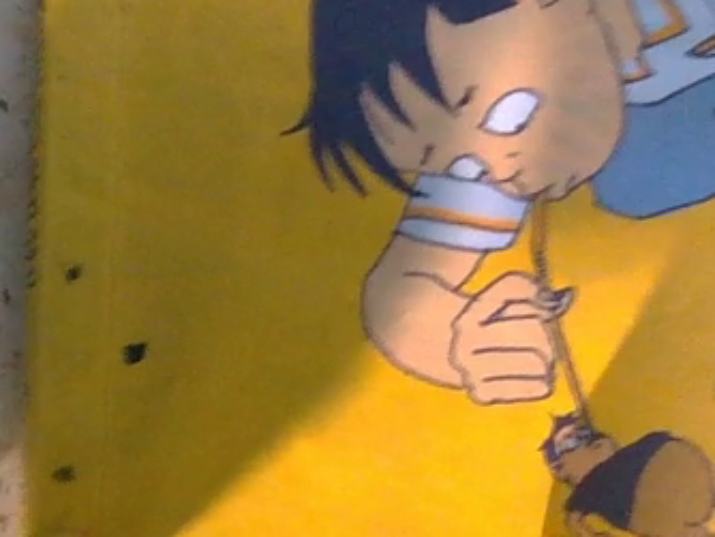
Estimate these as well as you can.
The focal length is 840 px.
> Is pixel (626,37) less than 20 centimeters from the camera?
Yep.
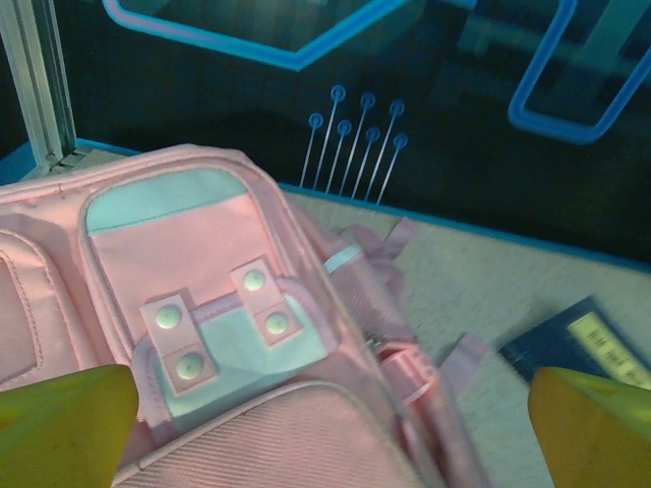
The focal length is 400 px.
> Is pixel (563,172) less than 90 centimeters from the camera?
Yep.
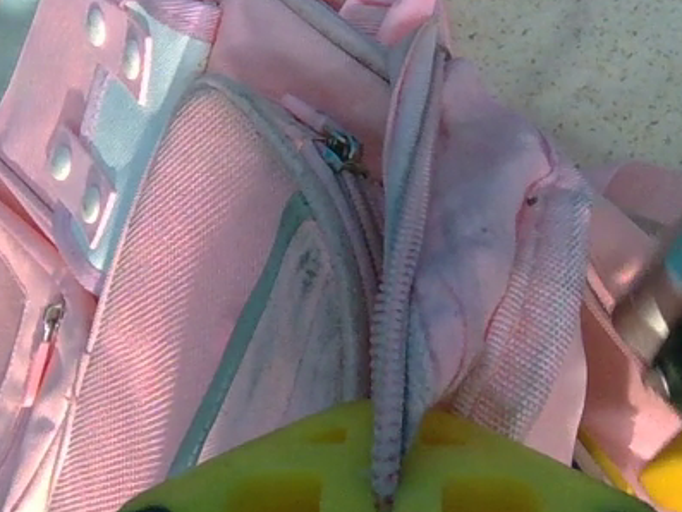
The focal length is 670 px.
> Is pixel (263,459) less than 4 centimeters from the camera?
Nope.
